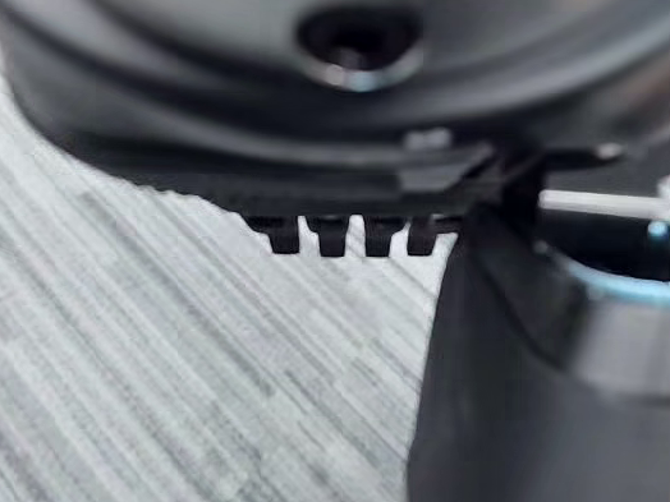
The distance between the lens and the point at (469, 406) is 64 mm.
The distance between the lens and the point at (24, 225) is 576 mm.
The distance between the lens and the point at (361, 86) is 45 mm.
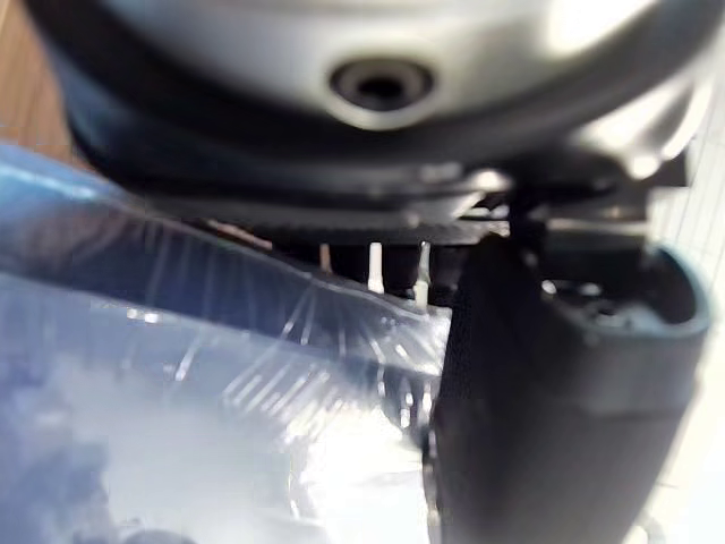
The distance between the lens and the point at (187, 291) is 85 mm.
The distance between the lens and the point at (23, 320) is 72 mm.
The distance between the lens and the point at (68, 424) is 78 mm.
